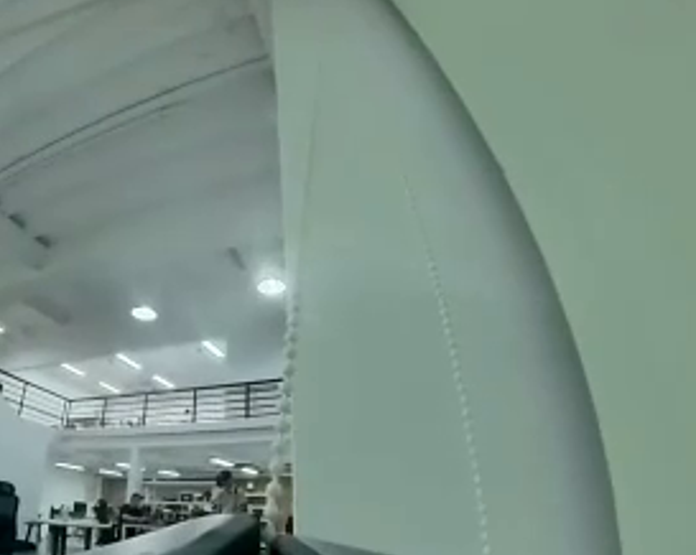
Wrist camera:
Query: Of the two, the surface at (559, 383) and the surface at (291, 8), which one is farther back?
Result: the surface at (291, 8)
Query: Is the separation between the surface at (16, 260) and the camera under 2900 millimeters? (Y/N)
Result: Y
Query: So which is further, the surface at (14, 299) or the surface at (574, 444)?
Result: the surface at (14, 299)
Query: Check whether the distance from the camera to the surface at (299, 24) exceeds 300 millimeters. (Y/N)
Result: Y
